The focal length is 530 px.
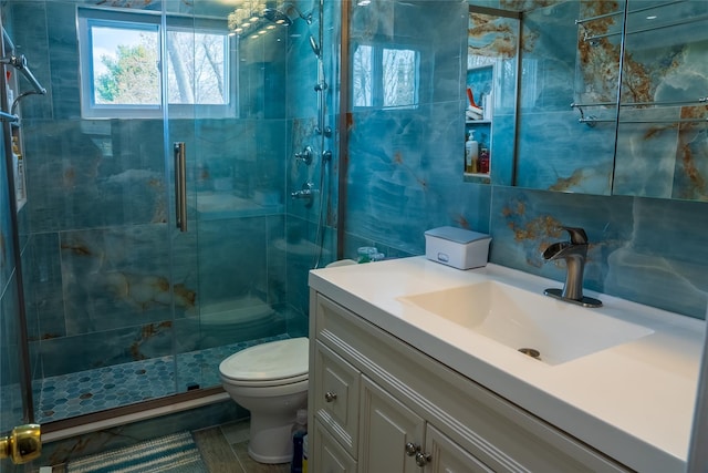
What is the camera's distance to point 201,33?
248 centimetres

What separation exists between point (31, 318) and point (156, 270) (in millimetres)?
657

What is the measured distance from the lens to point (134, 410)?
7.98ft

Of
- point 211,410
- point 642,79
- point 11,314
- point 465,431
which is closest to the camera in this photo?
point 465,431

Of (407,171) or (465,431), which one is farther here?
(407,171)

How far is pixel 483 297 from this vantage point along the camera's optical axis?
1499 millimetres

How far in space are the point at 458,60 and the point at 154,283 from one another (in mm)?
2169

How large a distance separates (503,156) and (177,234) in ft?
5.46

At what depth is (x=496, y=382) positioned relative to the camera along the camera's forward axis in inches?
36.4

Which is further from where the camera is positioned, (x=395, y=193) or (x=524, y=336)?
(x=395, y=193)

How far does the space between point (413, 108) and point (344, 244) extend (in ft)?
2.76

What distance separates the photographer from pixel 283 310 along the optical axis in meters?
2.93

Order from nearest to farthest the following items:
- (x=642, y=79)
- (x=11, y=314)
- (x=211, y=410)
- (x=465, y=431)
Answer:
(x=465, y=431)
(x=642, y=79)
(x=11, y=314)
(x=211, y=410)

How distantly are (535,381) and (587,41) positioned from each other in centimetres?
93

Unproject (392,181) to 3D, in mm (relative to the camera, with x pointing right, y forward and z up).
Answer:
(158, 2186, 229)

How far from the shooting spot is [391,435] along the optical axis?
126 cm

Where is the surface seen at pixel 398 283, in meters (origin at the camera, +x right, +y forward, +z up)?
(0.13, 1.50, -0.13)

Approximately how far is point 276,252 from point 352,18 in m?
1.25

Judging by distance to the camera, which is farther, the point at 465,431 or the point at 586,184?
the point at 586,184

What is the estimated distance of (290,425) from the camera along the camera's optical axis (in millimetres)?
2307

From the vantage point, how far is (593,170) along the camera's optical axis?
1.34 metres

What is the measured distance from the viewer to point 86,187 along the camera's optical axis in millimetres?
2848
